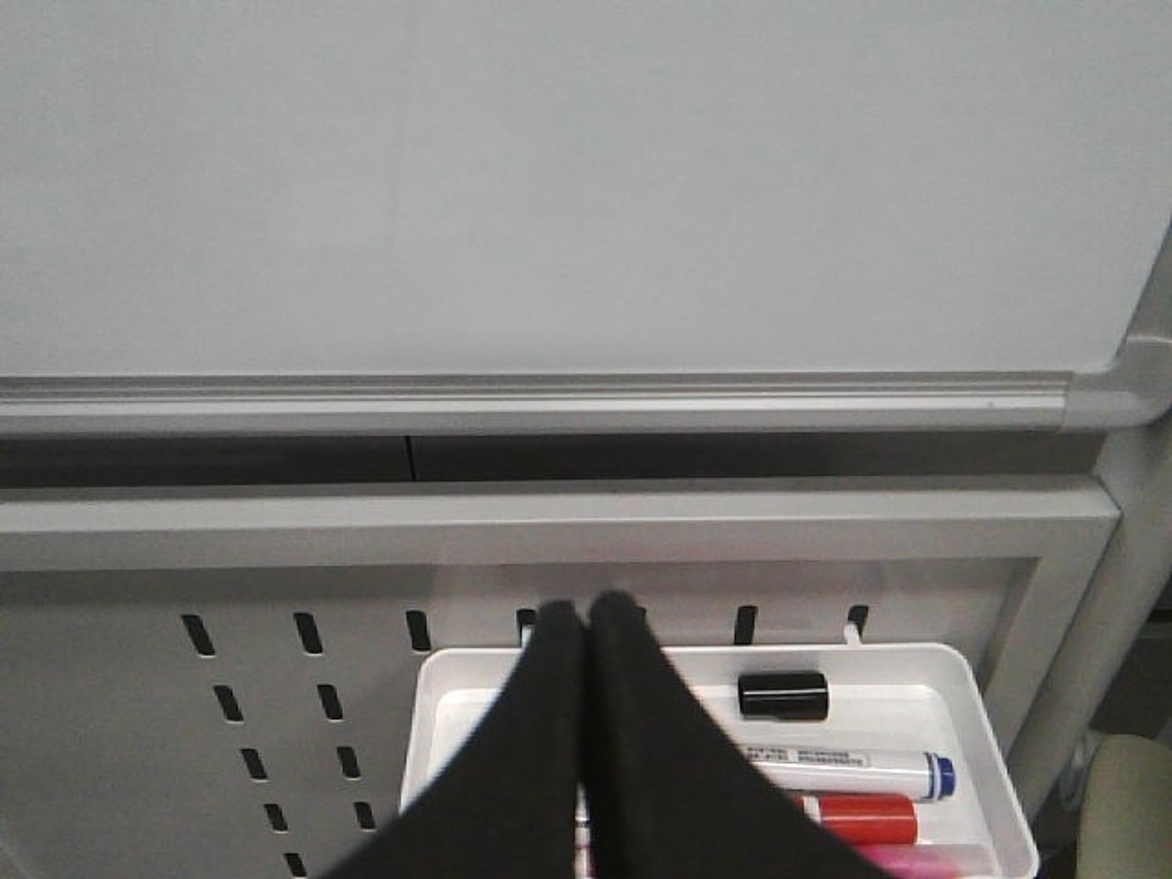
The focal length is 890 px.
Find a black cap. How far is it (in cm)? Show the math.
Position in the image: (782, 694)
Endpoints: (782, 671), (782, 720)
Apparent size = 720 - 671 = 49 px
Actual size: about 2.0 cm
Distance = focal length * actual size / apparent size = 890 * 2.0 / 49 = 36.3 cm
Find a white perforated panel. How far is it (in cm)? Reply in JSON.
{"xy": [147, 733], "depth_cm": 41.2}
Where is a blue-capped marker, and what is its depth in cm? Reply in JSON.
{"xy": [863, 766], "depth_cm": 36.1}
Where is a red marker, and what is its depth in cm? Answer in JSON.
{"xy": [863, 817], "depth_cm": 34.4}
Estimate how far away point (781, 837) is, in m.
0.065
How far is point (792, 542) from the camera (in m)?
0.337
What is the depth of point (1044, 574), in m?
0.352
